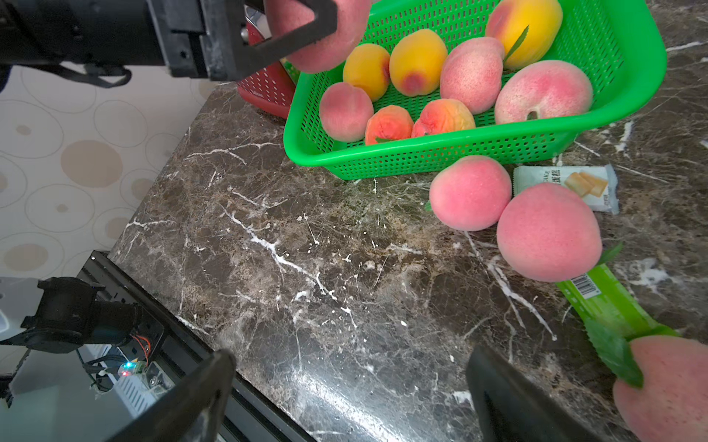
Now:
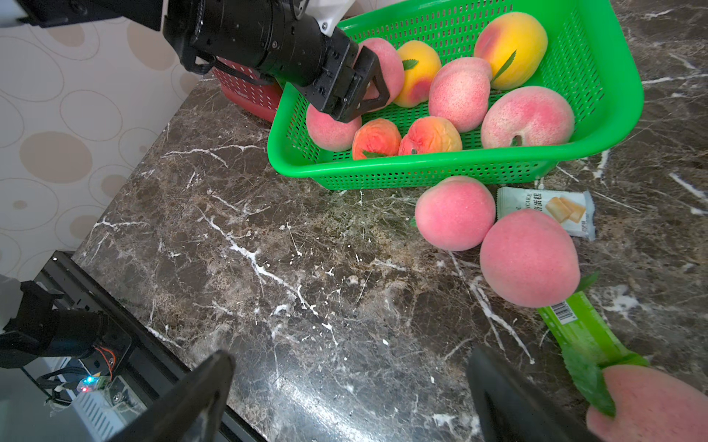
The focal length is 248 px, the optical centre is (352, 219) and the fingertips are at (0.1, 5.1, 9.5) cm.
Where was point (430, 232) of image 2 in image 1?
[445, 213]
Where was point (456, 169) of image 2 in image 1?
[470, 149]
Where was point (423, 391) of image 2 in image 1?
[442, 369]
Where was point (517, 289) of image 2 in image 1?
[536, 262]
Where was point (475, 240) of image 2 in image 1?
[491, 218]
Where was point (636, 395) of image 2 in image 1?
[665, 363]
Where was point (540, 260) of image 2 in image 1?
[559, 232]
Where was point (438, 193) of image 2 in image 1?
[452, 172]
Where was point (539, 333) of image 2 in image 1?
[561, 309]
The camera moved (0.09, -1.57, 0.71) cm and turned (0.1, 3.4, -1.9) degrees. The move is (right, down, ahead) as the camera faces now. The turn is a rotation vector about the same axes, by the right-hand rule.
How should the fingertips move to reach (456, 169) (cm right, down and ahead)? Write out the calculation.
Match in image 1: (470, 149)
Lens distortion: small, but non-square pixels can throw off triangulation
Depth by eye ≈ 27.2 cm
Right of the camera ≈ 11.3 cm
Down from the camera ≈ -5.1 cm
Offset = (right, down, depth) − fingertips = (11.3, -5.1, 27.2) − (0.1, 5.1, 9.5) = (11.2, -10.2, 17.7) cm
Between the fingers? no
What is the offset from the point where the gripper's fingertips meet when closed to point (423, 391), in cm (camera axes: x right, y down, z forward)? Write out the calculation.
Match in image 1: (442, 369)
Lens distortion: small, but non-square pixels can throw off triangulation
Depth by eye ≈ 25.1 cm
Right of the camera ≈ 7.1 cm
Down from the camera ≈ 16.3 cm
Offset = (right, down, depth) − fingertips = (7.1, 16.3, 25.1) − (0.1, 5.1, 9.5) = (7.0, 11.2, 15.6) cm
Between the fingers? no
